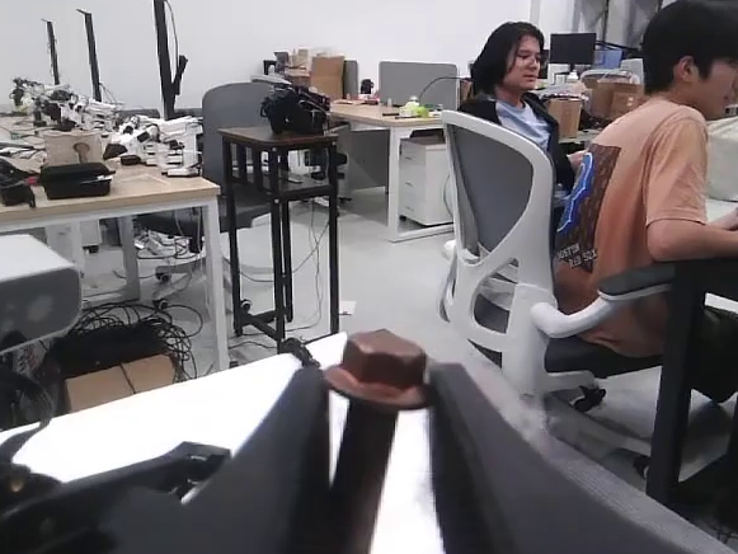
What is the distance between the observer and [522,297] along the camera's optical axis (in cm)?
149.3

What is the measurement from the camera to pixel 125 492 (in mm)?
187

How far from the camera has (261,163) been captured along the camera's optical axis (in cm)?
216.6

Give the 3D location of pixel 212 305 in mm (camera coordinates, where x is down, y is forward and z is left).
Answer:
(89, 1976, 491)

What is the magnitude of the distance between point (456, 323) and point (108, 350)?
1.14 meters

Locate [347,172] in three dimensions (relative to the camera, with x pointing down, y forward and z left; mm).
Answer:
(-786, 4632, 162)

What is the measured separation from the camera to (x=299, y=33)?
436.1cm

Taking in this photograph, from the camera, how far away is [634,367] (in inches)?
61.46

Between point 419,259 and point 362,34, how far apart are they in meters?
2.10

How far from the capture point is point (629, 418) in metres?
1.89

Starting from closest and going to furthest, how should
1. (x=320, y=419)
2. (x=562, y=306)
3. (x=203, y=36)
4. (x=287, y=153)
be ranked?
(x=320, y=419) < (x=562, y=306) < (x=287, y=153) < (x=203, y=36)

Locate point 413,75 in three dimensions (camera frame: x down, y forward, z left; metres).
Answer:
(-1.398, 4.259, -0.309)

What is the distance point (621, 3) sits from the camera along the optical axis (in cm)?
553.7

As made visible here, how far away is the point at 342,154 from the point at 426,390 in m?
4.57

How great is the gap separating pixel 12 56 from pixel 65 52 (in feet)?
0.94

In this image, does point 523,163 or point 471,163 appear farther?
point 471,163

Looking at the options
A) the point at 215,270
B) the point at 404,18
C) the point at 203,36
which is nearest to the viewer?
the point at 215,270

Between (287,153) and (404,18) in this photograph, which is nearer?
(287,153)

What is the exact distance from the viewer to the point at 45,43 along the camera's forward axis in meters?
3.68

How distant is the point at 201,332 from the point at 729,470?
183.7 centimetres

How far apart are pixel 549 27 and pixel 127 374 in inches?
188.54

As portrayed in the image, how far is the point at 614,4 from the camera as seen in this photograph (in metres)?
5.52
